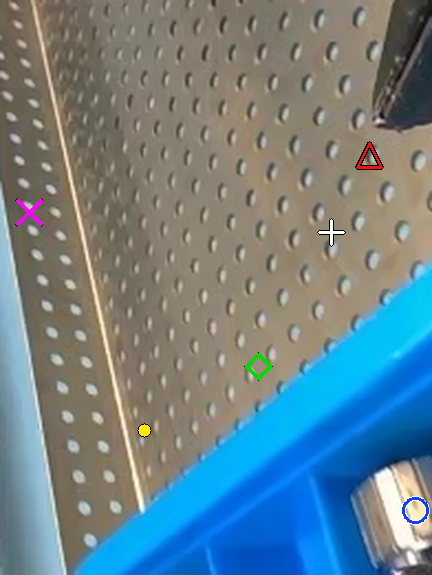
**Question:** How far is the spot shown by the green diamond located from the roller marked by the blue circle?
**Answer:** It comes to 5.4 in.

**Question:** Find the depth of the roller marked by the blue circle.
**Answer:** Depth: 7.7 in.

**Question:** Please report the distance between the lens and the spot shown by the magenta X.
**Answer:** The spot shown by the magenta X sits about 18.5 in away.

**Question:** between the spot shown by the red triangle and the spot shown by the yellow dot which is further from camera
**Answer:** It would be the spot shown by the yellow dot.

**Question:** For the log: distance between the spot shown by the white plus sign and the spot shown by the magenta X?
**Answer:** Roughly 8.5 in in a straight line.

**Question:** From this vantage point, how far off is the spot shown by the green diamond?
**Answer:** That's 12.9 in.

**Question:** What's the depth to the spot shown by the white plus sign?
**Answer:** Maybe 11.9 in.

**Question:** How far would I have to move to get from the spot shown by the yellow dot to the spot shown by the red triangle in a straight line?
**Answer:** Straight line: 6.9 in.

